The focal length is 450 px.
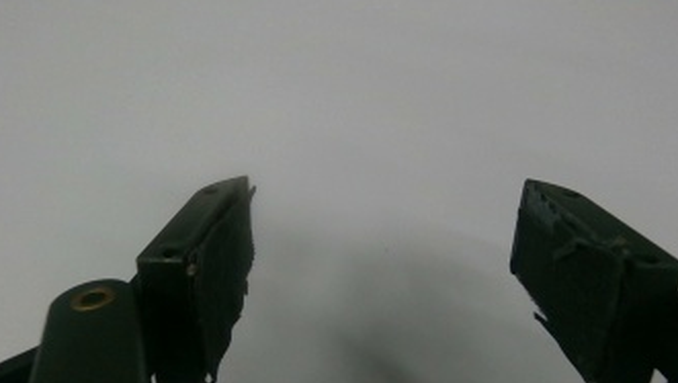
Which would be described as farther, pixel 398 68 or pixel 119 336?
pixel 398 68

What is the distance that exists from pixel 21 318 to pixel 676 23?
1.132 ft

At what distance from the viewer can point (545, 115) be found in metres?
0.20

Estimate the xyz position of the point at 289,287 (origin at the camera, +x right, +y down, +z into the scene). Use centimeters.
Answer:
(-1.6, 3.2, 14.7)

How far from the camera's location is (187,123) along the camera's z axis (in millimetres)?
188

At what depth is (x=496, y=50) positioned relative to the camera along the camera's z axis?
22.9 centimetres

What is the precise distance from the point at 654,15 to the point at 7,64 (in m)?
0.35

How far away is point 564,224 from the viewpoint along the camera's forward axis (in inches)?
3.27

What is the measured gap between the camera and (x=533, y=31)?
0.24 metres

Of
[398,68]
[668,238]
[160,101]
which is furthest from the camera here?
[398,68]

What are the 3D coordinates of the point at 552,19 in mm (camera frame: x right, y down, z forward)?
(120, -97, 249)

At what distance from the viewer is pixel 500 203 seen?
0.564ft

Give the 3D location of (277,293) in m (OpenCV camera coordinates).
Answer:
(-0.020, 0.034, 0.146)

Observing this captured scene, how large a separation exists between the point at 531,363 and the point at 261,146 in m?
0.12

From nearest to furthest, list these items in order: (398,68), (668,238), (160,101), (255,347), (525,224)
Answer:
(525,224) → (255,347) → (668,238) → (160,101) → (398,68)

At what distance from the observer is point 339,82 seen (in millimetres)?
208

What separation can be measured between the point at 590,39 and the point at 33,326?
0.28 meters

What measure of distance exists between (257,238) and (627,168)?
15.5 centimetres

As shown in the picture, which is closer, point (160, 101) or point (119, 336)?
point (119, 336)

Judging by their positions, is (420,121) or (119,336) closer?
(119,336)

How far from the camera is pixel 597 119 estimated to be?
203mm

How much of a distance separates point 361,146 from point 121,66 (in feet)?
0.39

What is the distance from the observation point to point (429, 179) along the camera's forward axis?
6.98 inches
